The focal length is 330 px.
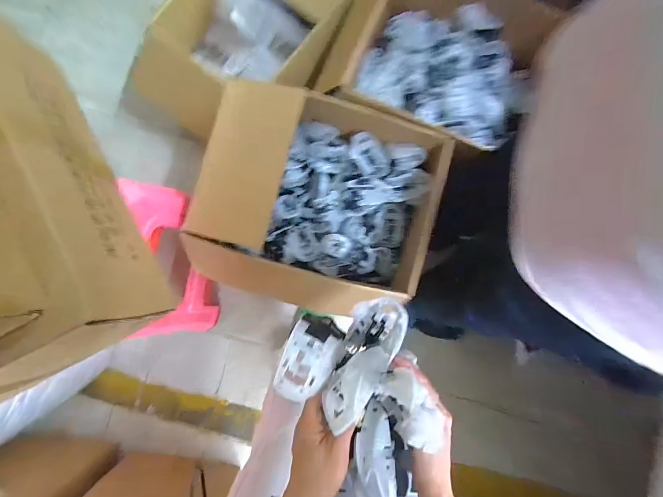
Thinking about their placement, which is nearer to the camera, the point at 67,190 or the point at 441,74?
the point at 67,190

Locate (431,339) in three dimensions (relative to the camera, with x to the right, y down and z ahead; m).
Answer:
(0.360, 0.326, 1.189)

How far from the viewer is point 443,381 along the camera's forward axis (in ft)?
3.84

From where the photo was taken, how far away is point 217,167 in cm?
70.8

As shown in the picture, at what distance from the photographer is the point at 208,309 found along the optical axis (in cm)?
93.2

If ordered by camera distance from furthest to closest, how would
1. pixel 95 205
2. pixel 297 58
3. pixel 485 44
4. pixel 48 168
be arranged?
pixel 297 58 > pixel 485 44 > pixel 95 205 > pixel 48 168

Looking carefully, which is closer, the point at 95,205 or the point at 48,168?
the point at 48,168

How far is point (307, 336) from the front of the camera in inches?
14.43

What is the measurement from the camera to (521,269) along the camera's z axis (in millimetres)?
358

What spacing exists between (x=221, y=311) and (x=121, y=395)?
1.264 ft

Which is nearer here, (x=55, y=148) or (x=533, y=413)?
(x=55, y=148)

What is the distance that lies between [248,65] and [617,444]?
4.959 ft

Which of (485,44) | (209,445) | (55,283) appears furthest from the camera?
(209,445)

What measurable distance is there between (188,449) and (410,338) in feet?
2.62

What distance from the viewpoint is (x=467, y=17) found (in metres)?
0.81

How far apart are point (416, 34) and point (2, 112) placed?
0.84 m

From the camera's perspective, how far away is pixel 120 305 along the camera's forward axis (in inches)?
16.61

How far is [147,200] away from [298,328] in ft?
1.71

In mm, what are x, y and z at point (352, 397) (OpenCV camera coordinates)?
(20, 141, 313)

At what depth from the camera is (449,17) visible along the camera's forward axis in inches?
32.35

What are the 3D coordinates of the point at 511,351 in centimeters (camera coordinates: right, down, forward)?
(56.4, 32.2, 103.8)

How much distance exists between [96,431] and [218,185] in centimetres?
84.4

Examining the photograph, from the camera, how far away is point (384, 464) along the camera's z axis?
316 millimetres
